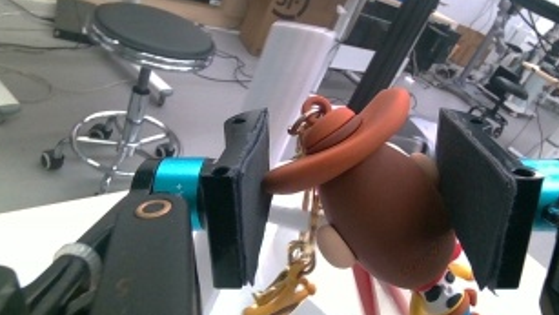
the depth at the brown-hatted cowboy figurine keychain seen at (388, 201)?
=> about 10.0 cm
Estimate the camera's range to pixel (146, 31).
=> about 101.4 cm
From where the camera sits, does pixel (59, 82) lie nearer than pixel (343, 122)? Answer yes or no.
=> no
